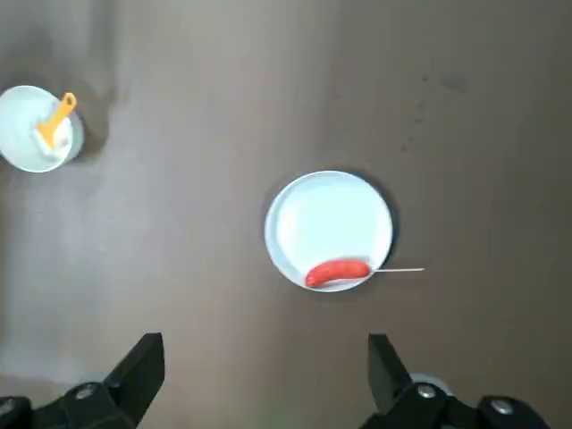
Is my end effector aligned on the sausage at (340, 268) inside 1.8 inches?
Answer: no
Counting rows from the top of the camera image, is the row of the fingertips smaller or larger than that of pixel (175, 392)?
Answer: The row number is smaller for the fingertips.
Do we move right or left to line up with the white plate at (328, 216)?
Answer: For the white plate at (328, 216), it's right.
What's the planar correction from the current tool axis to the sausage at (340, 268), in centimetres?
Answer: The gripper should go 8.6 centimetres right and 6.4 centimetres down.
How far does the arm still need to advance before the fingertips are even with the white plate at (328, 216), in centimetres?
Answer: Estimated 36.8 centimetres.
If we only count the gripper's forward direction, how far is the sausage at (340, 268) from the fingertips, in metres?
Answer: It's 0.349 metres.
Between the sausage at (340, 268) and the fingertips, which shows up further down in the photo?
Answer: The fingertips are further down in the photo.
